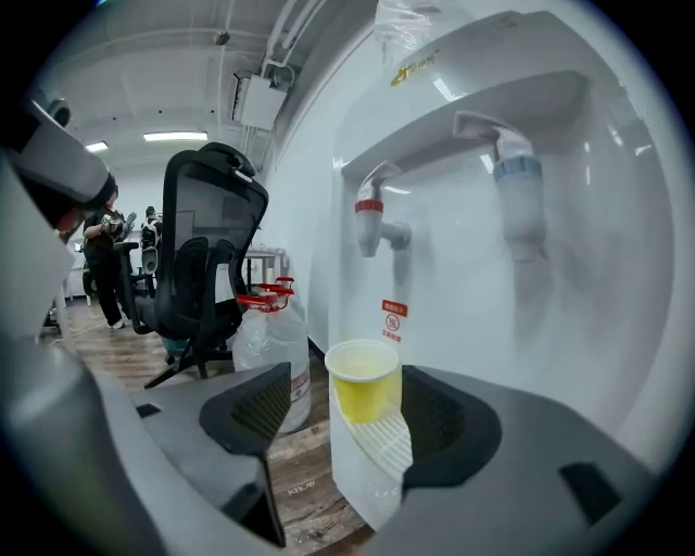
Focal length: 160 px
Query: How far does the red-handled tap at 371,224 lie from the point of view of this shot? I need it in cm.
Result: Approx. 12.7cm.
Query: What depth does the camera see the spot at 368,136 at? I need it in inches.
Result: Approx. 5.3in.
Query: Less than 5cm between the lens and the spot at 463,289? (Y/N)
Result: N.
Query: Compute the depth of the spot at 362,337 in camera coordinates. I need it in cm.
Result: Approx. 20.7cm.
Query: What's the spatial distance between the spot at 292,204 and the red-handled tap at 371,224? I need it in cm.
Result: Approx. 137.0cm.
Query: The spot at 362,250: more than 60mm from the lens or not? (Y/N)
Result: Y.
